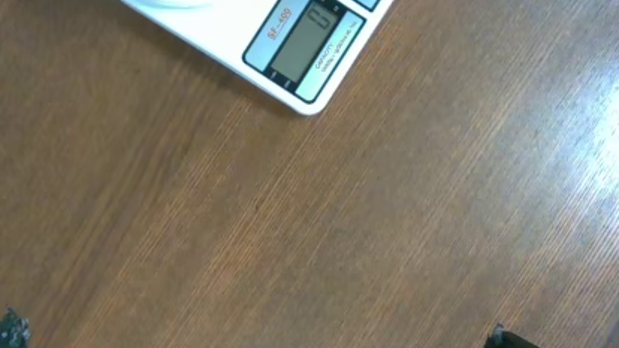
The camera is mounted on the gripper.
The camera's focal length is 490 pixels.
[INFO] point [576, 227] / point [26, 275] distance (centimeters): 37
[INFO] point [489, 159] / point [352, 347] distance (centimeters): 15
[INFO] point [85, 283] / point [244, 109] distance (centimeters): 16
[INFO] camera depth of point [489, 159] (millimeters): 334
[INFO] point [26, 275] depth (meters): 0.32
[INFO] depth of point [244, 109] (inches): 13
